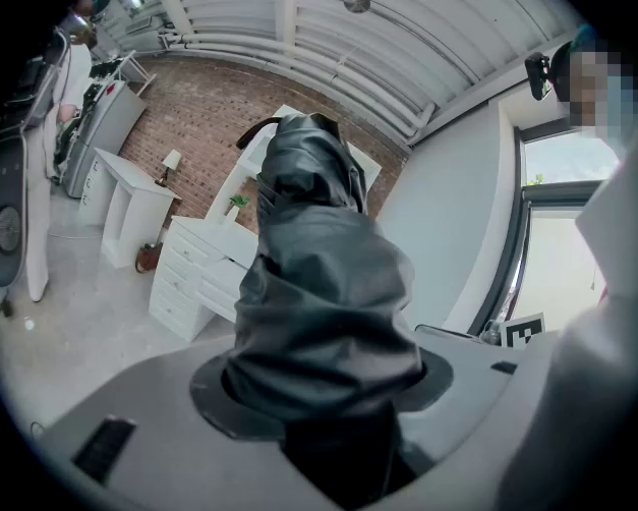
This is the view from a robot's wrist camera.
range delta point (x=193, y=211) minus point (x=192, y=275) (metres) = 0.8
further back: point (x=386, y=156) or point (x=235, y=126) = point (x=386, y=156)
depth of point (x=437, y=138) (metres) = 1.2
